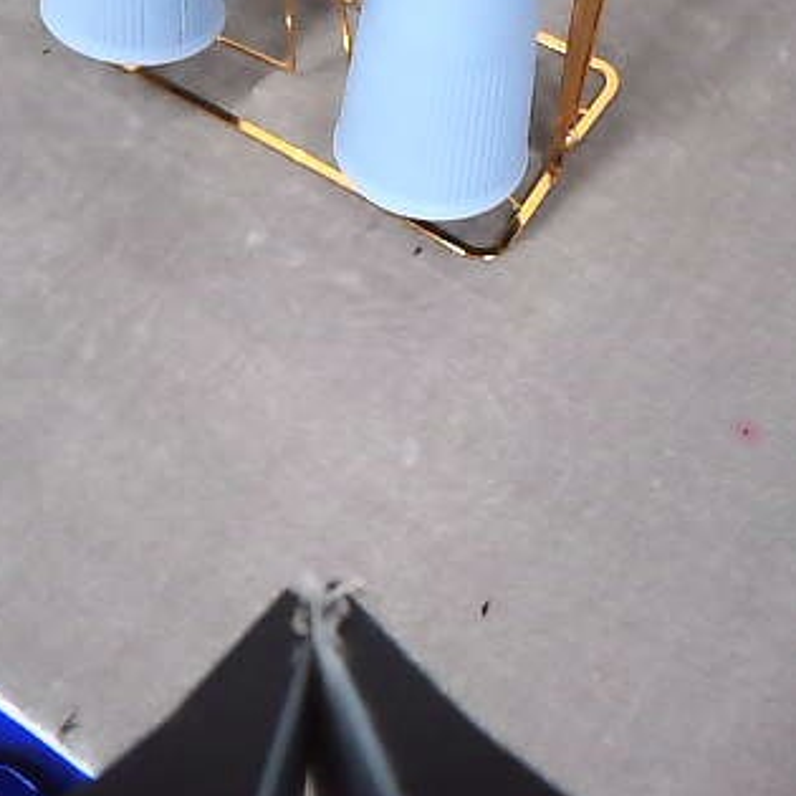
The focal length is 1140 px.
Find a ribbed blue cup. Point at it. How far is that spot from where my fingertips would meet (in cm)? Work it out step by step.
Where the fingertips would meet: at (335, 668), depth ≈ 12.3 cm
Ribbed blue cup: at (433, 135), depth ≈ 42.6 cm
Ahead = object depth - fingertip depth = 42.6 - 12.3 = 30.3 cm
Right of the fingertips ≈ 3.9 cm
Down from the fingertips ≈ -12.7 cm
Distance = sqrt(ahead^2 + right^2 + down^2) = sqrt(30.3^2 + 3.9^2 + (-12.7)^2) = 33.1 cm
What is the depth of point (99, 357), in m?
0.488
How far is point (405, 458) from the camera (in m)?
0.465
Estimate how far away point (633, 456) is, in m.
0.462
